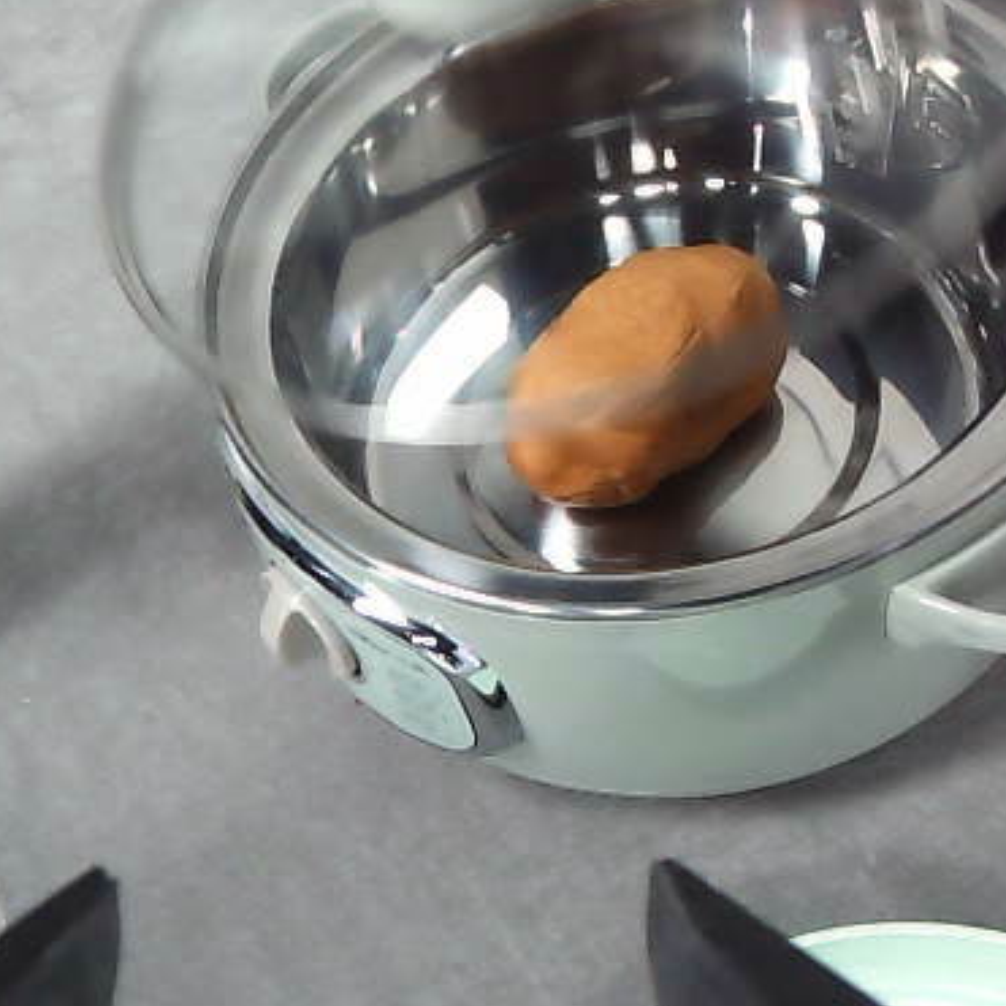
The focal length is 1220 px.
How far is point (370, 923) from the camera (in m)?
0.391
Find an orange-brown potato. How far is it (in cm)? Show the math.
Pixel: (665, 351)
Endpoints: (524, 481), (764, 265)
Span in pixels = sqrt((764 - 524)**2 + (481 - 265)**2) = 323 px
Physical span ~ 9.1 cm
Depth = focal length * physical span / span in pixels = 1220 * 9.1 / 323 = 34.4 cm
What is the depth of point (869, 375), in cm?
39.1
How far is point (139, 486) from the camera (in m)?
0.501
